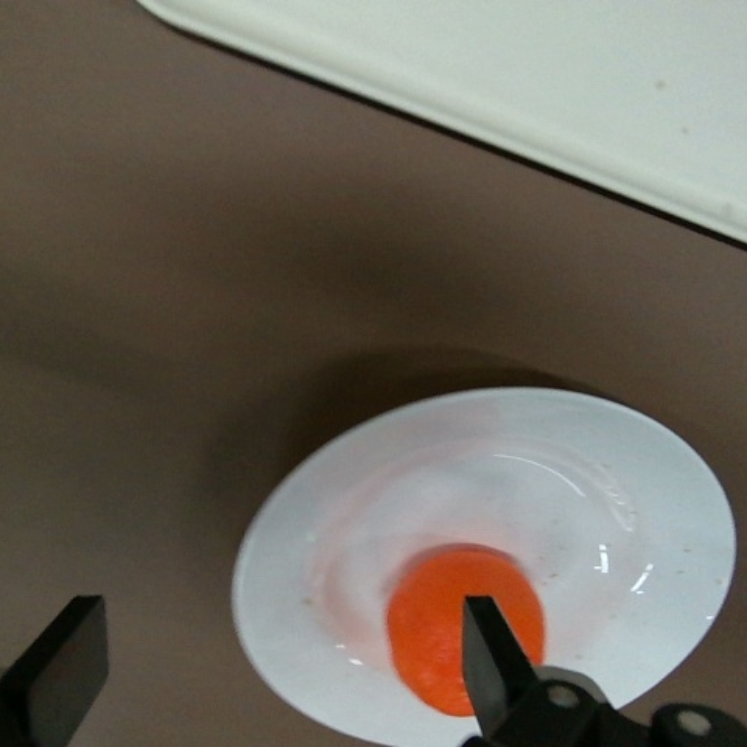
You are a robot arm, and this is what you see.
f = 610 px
With respect to the gripper, is the orange located on the left or on the right?
Right.
What is the distance that the fingertips are from the plate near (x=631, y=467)? Round it.
~17 centimetres.
Along the line the hand is pointing, how far ahead of the fingertips does the orange lie? Round it.
~10 centimetres.
